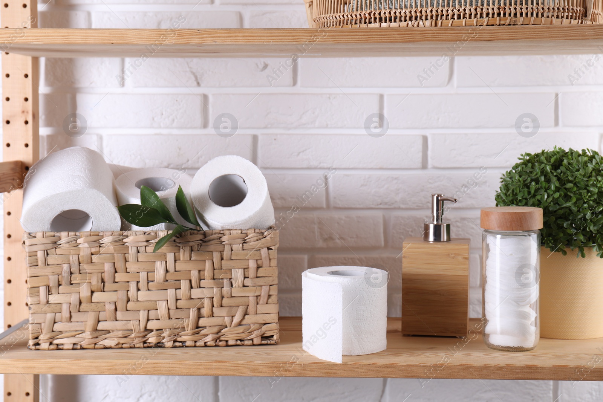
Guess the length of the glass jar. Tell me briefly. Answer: I'd guess 176mm.
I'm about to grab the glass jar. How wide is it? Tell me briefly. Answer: I'd put it at 68mm.
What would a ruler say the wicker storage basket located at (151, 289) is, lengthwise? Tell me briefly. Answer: Best guess, 308mm.
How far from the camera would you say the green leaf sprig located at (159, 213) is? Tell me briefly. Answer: 839mm or so.
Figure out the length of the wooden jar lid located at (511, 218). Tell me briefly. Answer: Approximately 74mm.
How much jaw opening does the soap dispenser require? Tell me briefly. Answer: 86mm wide.
